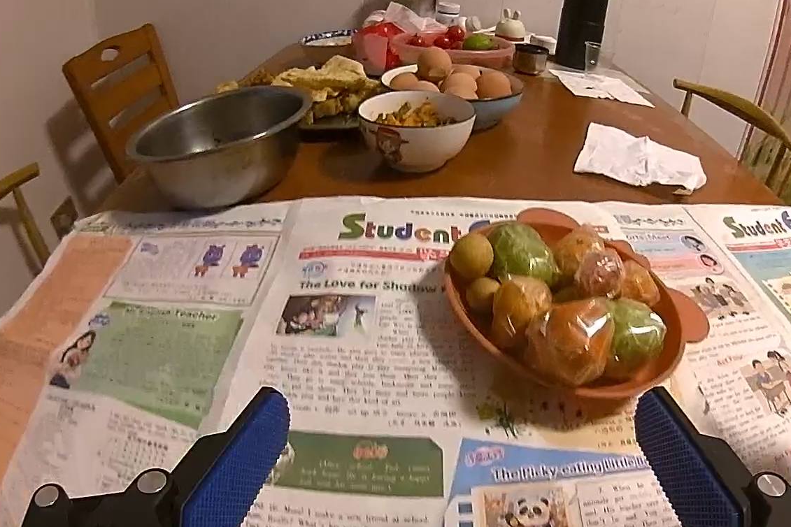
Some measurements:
If you measured straight from the orange plastic dish at (687, 323) to the white bowl at (415, 150) with a ruler, what would you get? In metres, please.
0.263 m

To grasp the white bowl at (415, 150), what opening width is needed? In metres, please.
0.098 m

Of the orange plastic dish at (687, 323) and the steel bowl at (221, 150), which is a longer way from the camera?
the steel bowl

Which would the camera see as farther away: the white bowl at (415, 150) or the napkin at (613, 153)?
the napkin

